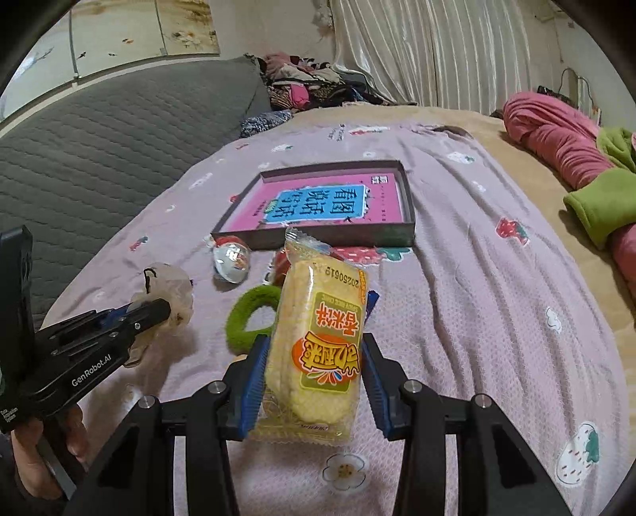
how wide the yellow rice-cracker packet is (inches)? -> 1.6 in.
What's the distance from my viewpoint to the yellow rice-cracker packet (inches)? -> 3.7 in.
